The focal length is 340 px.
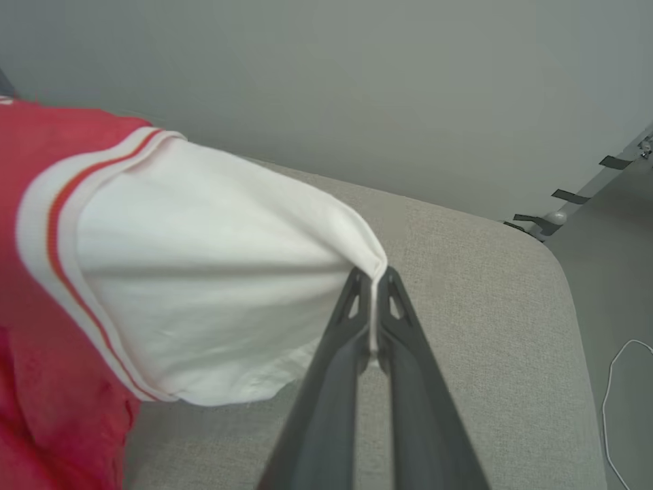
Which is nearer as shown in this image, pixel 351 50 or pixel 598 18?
pixel 598 18

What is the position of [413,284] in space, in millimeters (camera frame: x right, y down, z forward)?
(92, 41, 343)

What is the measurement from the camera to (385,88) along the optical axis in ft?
1.631

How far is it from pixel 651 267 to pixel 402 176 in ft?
3.215

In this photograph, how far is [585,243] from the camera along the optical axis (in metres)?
0.965

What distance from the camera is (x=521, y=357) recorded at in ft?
1.052

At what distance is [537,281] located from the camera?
0.380 meters

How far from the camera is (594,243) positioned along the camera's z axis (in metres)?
0.979

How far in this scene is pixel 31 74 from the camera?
67.6cm

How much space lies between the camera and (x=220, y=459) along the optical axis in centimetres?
24.8

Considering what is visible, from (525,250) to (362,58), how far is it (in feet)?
1.142

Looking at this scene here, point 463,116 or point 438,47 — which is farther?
point 463,116

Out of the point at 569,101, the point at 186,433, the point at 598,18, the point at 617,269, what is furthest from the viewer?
the point at 617,269

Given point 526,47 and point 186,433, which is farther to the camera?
point 526,47

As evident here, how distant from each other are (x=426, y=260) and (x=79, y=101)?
0.755 metres

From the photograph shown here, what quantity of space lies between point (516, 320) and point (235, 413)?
29.0 centimetres

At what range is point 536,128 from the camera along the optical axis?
47.8 centimetres

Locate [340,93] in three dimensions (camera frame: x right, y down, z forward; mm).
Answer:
(23, -240, 527)

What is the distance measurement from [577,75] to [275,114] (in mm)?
464

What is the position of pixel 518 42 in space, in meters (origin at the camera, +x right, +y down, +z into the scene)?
(0.243, -0.258, 0.393)

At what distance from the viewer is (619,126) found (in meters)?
0.437

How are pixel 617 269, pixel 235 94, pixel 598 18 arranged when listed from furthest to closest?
pixel 617 269 → pixel 235 94 → pixel 598 18

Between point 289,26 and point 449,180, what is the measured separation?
1.201ft
